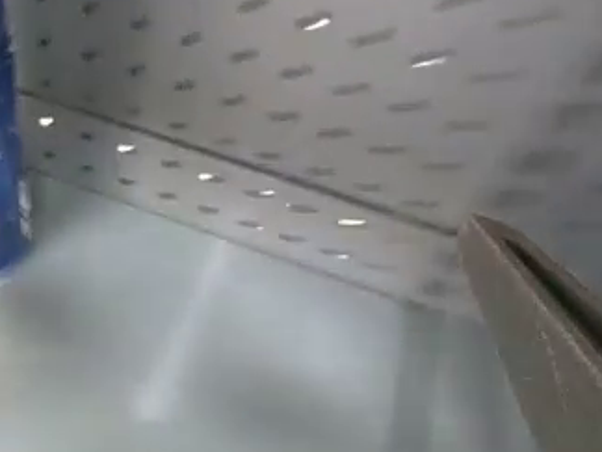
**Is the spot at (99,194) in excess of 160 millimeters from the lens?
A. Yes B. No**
A.

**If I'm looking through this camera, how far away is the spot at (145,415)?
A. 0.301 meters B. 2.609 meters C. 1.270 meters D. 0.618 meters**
A.

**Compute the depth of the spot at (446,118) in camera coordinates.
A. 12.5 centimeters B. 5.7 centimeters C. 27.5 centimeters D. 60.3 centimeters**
C.

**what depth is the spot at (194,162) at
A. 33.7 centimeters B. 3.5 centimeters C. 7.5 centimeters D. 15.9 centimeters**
A.

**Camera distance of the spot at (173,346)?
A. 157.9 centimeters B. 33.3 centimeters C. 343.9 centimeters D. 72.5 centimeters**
B.

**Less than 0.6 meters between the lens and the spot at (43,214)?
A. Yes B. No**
A.

